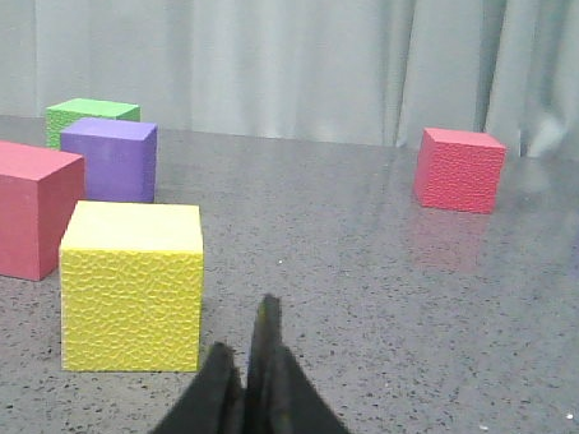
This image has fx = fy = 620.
Suppose a calibration error shifted a marker from the yellow cube at (x=131, y=257) to the red cube at (x=9, y=195). In which direction is the shift, left or right?
left
The gripper is over the red cube at (x=9, y=195) and must go to the yellow cube at (x=131, y=257). Which way across the image should it move, left or right?
right
